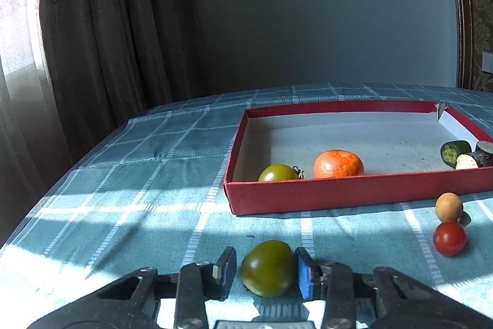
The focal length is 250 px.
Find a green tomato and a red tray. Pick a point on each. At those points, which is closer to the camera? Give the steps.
Green tomato: pixel (268, 268), depth ≈ 12.6 cm
Red tray: pixel (357, 193), depth ≈ 19.2 cm
Depths: 12.6 < 19.2
Closer to the camera: green tomato
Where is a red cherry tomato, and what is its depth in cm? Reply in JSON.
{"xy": [449, 237], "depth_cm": 13.8}
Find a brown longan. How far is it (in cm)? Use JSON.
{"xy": [449, 207], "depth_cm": 16.1}
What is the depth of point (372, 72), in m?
0.981
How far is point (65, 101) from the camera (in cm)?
56.7
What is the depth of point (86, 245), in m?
0.194
